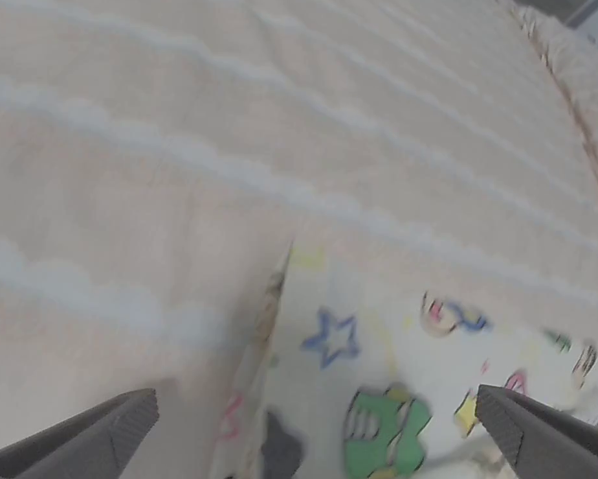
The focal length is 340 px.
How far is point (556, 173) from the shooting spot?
1.213 feet

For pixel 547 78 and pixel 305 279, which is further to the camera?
pixel 547 78

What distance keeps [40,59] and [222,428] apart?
205mm

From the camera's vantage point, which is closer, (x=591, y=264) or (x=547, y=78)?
(x=591, y=264)

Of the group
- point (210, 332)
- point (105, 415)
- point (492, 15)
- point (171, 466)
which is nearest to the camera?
point (105, 415)

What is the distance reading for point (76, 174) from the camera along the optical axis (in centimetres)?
13.2

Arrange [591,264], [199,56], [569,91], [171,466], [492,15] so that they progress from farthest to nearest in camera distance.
[492,15]
[569,91]
[591,264]
[199,56]
[171,466]

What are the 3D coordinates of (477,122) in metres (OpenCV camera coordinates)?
(0.188, -0.124, 0.315)

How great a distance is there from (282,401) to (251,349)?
1.04 inches

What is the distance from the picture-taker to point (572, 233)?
0.323 m

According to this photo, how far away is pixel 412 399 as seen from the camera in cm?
14.2

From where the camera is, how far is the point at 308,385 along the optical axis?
127mm

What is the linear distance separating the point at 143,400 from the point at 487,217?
0.263 m

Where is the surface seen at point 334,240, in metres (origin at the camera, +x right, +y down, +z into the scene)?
(0.018, 0.001, 0.176)

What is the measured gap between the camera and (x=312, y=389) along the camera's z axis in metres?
0.127

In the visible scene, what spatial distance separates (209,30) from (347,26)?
144 mm

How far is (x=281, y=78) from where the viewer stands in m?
0.210

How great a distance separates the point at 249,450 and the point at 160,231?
9.6 centimetres

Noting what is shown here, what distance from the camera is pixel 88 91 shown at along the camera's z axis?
0.149 metres

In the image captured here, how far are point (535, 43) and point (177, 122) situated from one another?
95.7 cm

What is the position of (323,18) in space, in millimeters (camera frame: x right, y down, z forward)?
(20, -199, 268)

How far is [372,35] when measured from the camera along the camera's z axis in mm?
292

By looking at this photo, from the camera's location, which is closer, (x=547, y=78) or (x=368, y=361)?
(x=368, y=361)
